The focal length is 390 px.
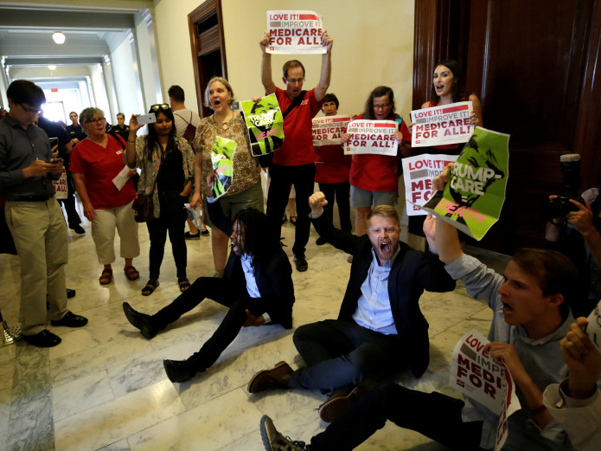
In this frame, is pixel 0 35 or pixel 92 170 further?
pixel 0 35

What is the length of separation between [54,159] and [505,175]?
94.1 inches

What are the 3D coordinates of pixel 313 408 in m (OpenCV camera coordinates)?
(0.06, 0.82, 1.75)

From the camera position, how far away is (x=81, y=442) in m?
1.64

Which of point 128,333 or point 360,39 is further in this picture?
point 360,39

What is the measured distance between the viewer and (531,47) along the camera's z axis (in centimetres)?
265

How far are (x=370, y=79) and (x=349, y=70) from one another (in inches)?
12.7

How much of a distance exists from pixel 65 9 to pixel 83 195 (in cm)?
662

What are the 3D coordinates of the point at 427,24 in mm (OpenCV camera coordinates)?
(957, -1510, 2934)

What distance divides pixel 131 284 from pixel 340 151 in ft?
7.05

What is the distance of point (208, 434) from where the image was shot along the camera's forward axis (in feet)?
5.36

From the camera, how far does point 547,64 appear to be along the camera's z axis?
8.44 ft

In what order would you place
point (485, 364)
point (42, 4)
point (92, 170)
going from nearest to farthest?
point (485, 364) < point (92, 170) < point (42, 4)

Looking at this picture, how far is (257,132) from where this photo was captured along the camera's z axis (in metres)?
2.74

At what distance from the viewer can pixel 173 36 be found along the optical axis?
7.28 metres

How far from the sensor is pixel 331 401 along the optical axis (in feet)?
5.22

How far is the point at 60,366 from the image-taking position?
2.17m

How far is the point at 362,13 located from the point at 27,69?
1778cm

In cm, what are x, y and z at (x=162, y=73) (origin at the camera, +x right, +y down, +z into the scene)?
(-291, -320, 825)

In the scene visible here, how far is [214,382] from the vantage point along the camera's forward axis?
6.43 feet

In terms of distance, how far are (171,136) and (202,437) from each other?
2053mm

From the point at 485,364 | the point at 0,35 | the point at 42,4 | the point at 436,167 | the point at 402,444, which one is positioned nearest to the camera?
the point at 485,364

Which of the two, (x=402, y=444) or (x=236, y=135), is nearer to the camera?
(x=402, y=444)
